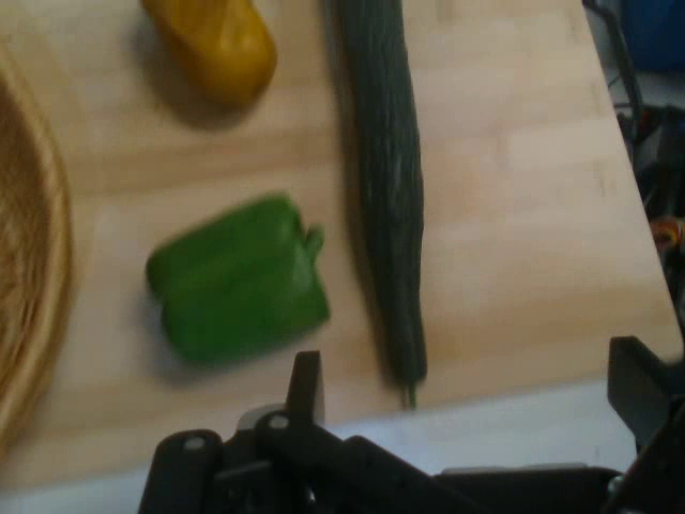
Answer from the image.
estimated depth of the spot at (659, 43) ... 0.970 m
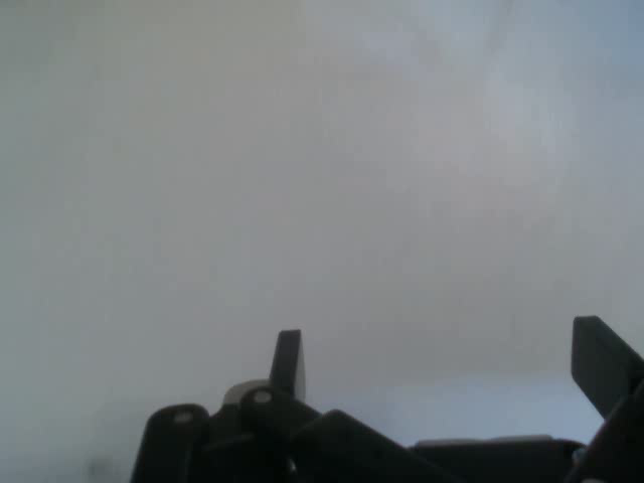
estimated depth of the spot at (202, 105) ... 0.331 m
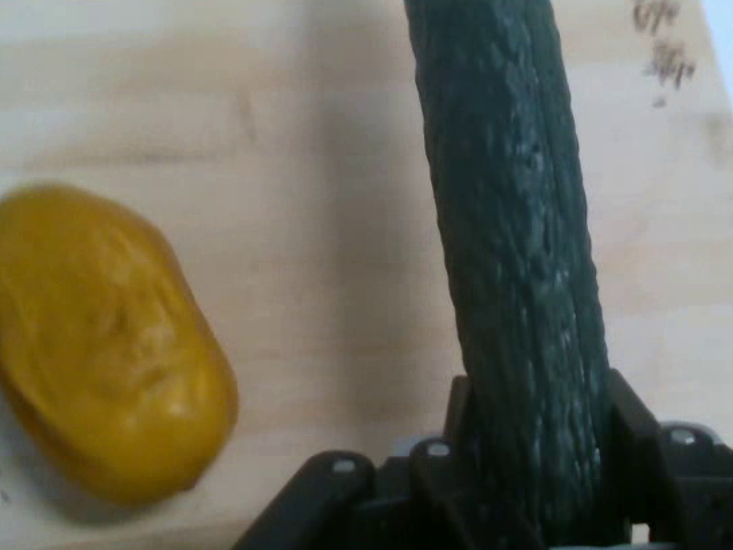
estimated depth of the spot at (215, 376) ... 0.207 m
